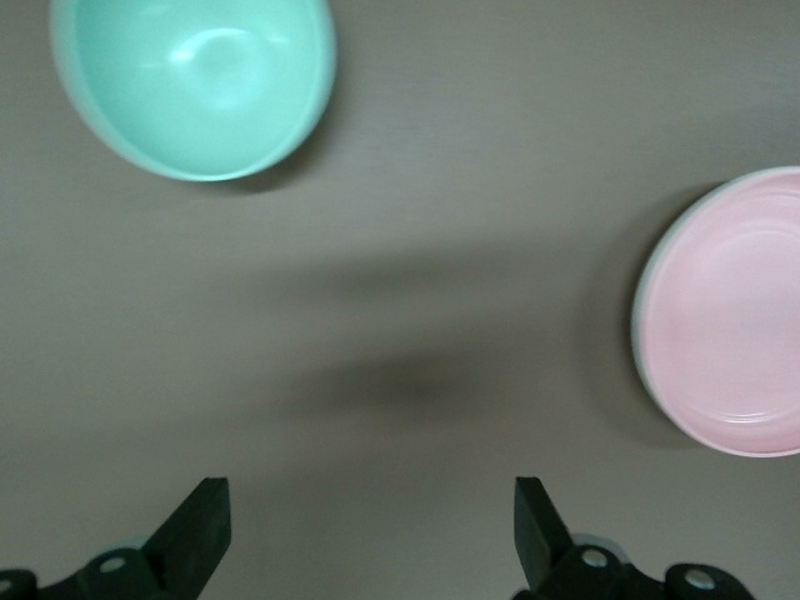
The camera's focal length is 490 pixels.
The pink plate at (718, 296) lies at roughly 34.2 centimeters from the camera.
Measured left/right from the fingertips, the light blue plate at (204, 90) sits 11.1 centimeters left.
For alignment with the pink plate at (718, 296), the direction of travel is right.
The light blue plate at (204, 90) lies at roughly 29.1 centimeters from the camera.
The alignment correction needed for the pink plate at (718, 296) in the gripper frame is 23.3 centimeters right and 5.3 centimeters up.
